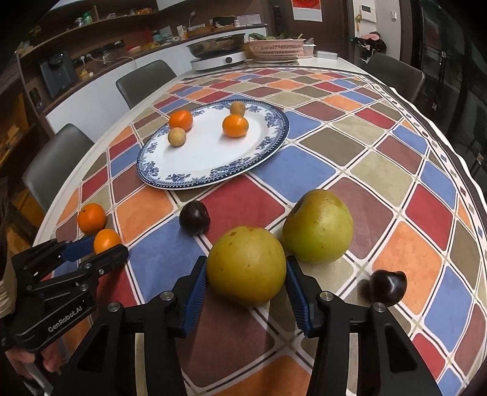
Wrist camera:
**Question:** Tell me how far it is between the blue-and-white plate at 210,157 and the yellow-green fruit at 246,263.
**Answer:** 0.157 metres

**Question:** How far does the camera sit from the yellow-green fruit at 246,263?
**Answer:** 0.093 metres

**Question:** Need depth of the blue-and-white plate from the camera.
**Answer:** 0.215 metres

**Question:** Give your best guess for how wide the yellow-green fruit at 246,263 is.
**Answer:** 0.045 metres

